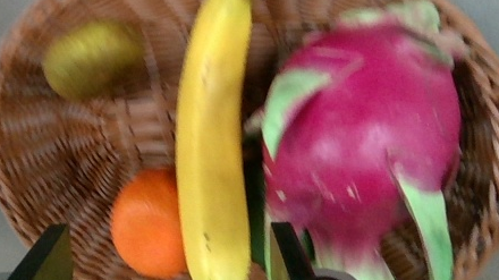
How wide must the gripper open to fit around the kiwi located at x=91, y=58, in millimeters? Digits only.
45
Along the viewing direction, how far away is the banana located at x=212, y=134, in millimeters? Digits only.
266
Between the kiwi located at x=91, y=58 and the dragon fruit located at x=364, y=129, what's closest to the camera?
dragon fruit
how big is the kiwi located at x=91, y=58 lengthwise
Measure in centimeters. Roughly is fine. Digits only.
7
